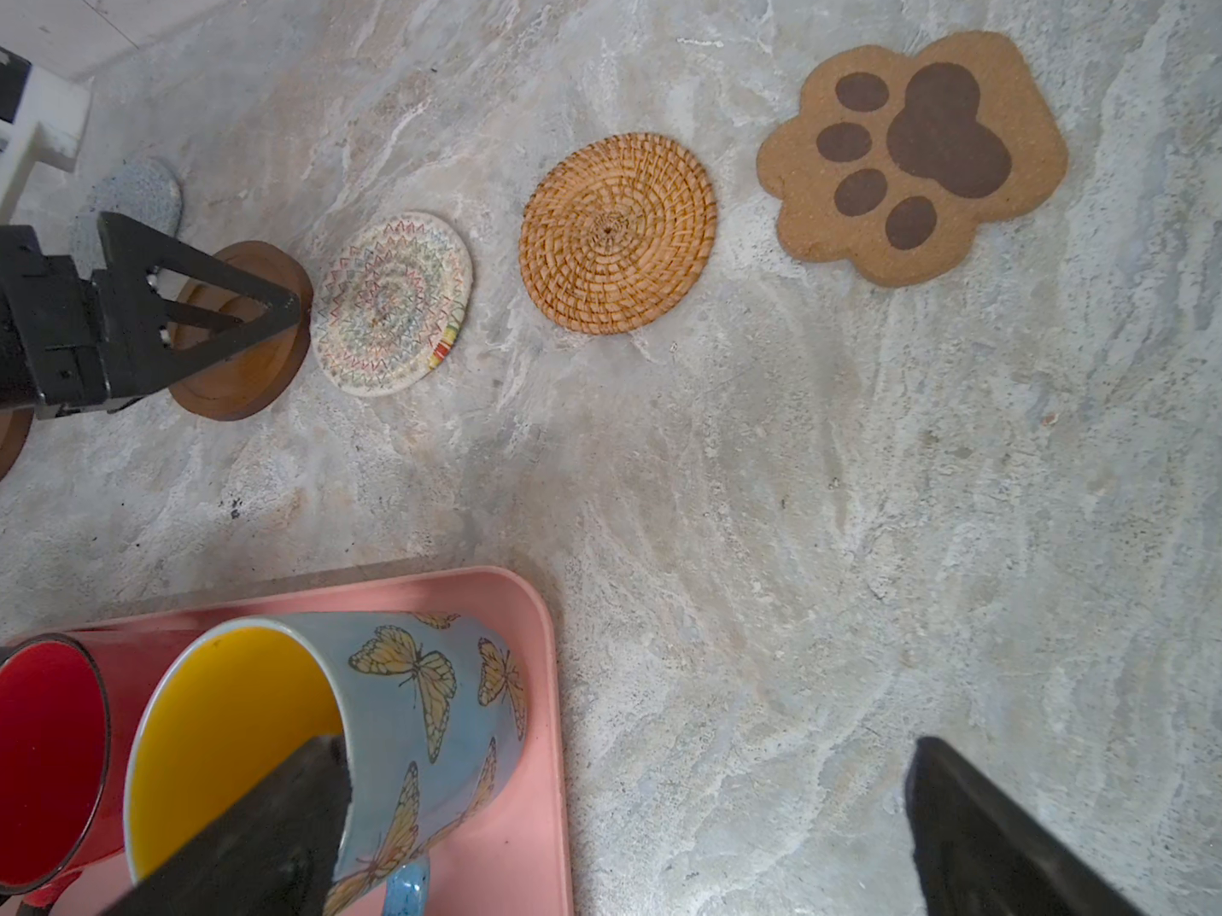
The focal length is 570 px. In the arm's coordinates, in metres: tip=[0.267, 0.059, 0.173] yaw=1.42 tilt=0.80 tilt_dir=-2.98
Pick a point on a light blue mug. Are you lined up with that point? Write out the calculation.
Light blue mug: at (412, 683)
Going straight down, the gripper lands at: (723, 680)
Gap right in the picture: about -0.090 m
Gap up in the picture: about 0.006 m
Picture right, in the arm's axes = (cos(yaw), sin(yaw)) = (cos(1.42), sin(1.42)) = (0.150, 0.989)
Picture up, in the arm's axes = (-sin(yaw), cos(yaw)) = (-0.989, 0.150)
Move = gap right * picture right + gap up * picture up = -0.090 * (0.150, 0.989) + 0.006 * (-0.989, 0.150) = (-0.019, -0.088) m
Goal = tip + move = (0.267, 0.059) + (-0.019, -0.088) = (0.248, -0.029) m
Distance to move = sqrt((-0.019)^2 + (-0.088)^2) = 0.090 m
Lined up (within 0.02 m)? 0.090 >= 0.02, so no
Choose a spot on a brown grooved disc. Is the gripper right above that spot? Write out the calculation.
Brown grooved disc: at (622, 209)
Going straight down, the gripper lands at: (723, 680)
Gap right in the picture: about -0.037 m
Gap up in the picture: about 0.218 m
Picture right, in the arm's axes = (cos(yaw), sin(yaw)) = (cos(1.42), sin(1.42)) = (0.150, 0.989)
Picture up, in the arm's axes = (-sin(yaw), cos(yaw)) = (-0.989, 0.150)
Move = gap right * picture right + gap up * picture up = -0.037 * (0.150, 0.989) + 0.218 * (-0.989, 0.150) = (-0.221, -0.004) m
Goal = tip + move = (0.267, 0.059) + (-0.221, -0.004) = (0.046, 0.055) m
Distance to move = sqrt((-0.221)^2 + (-0.004)^2) = 0.221 m
Lined up (within 0.02 m)? 0.221 >= 0.02, so no
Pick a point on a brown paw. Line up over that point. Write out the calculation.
Brown paw: at (918, 149)
Going straight down, the gripper lands at: (723, 680)
Gap right in the picture: about 0.104 m
Gap up in the picture: about 0.215 m
Picture right, in the arm's axes = (cos(yaw), sin(yaw)) = (cos(1.42), sin(1.42)) = (0.150, 0.989)
Picture up, in the arm's axes = (-sin(yaw), cos(yaw)) = (-0.989, 0.150)
Move = gap right * picture right + gap up * picture up = 0.104 * (0.150, 0.989) + 0.215 * (-0.989, 0.150) = (-0.197, 0.135) m
Goal = tip + move = (0.267, 0.059) + (-0.197, 0.135) = (0.070, 0.194) m
Distance to move = sqrt((-0.197)^2 + 0.135^2) = 0.239 m
Lined up to begin with (within 0.02 m)? 0.239 >= 0.02, so no
